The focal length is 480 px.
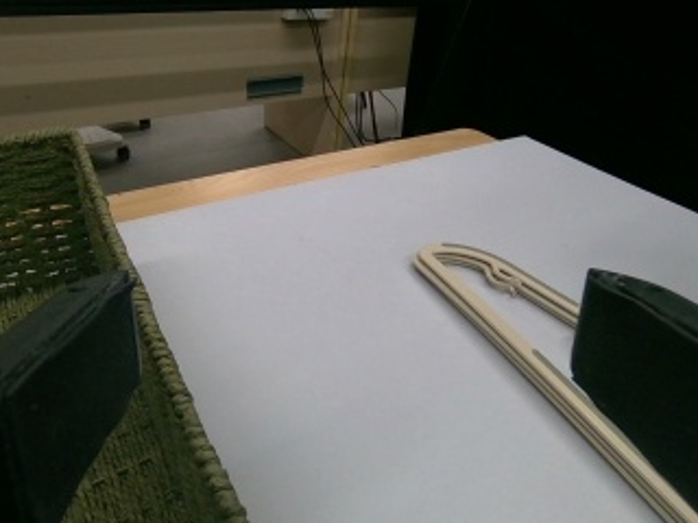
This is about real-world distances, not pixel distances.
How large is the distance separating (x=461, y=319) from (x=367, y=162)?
0.327m

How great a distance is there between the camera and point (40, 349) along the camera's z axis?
0.199 ft

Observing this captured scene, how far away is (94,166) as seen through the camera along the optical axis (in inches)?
68.23

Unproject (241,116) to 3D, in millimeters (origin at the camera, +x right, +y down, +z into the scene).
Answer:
(-535, -717, 2298)

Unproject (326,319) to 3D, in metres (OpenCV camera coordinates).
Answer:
(-0.018, 0.044, 0.359)

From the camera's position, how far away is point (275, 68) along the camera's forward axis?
1.548m

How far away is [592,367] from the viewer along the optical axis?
0.094 m

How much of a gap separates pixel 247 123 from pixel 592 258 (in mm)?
2016

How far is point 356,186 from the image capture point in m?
0.543

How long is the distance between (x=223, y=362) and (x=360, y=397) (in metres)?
0.094

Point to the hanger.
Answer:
(509,327)

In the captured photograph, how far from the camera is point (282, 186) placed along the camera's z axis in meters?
0.563

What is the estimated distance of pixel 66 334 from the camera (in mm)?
66

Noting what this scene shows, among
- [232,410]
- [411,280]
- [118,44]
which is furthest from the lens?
[118,44]

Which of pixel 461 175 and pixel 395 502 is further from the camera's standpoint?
pixel 461 175

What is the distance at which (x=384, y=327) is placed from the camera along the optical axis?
360mm

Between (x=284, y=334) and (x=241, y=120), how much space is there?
6.937 feet

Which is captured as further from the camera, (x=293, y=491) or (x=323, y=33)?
(x=323, y=33)
